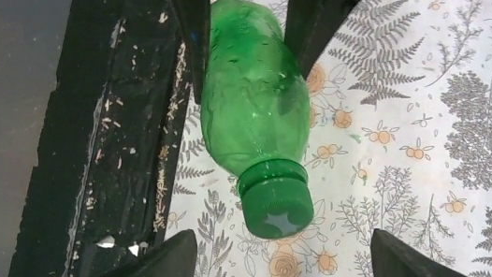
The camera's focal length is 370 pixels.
Suppose a drawer is sized exactly for the green plastic screw cap near x=278, y=206. Could the green bottle near x=254, y=116 go in it?
No
Which would leave more of the scene visible when the robot holds it up to its camera, the green bottle near x=254, y=116 or the green plastic screw cap near x=278, y=206?
The green plastic screw cap
